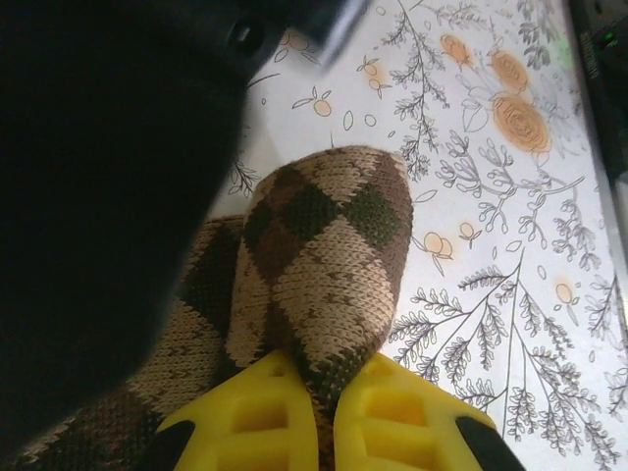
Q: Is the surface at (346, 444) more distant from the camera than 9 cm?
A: No
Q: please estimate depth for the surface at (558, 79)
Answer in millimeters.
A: 243 mm
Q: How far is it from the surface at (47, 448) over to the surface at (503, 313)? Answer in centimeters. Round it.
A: 15 cm
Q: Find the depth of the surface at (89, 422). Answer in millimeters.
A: 92 mm
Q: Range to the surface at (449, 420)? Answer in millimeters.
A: 62 mm
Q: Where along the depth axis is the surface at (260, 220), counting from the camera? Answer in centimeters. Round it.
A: 10 cm
